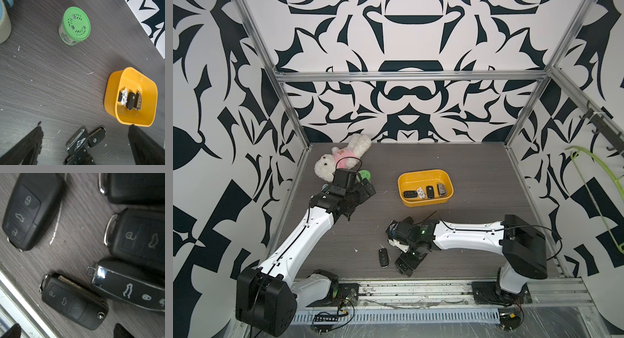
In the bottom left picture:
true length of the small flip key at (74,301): 6.7 centimeters.
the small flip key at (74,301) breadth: 3.2 centimeters.
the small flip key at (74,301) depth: 9.4 centimeters.
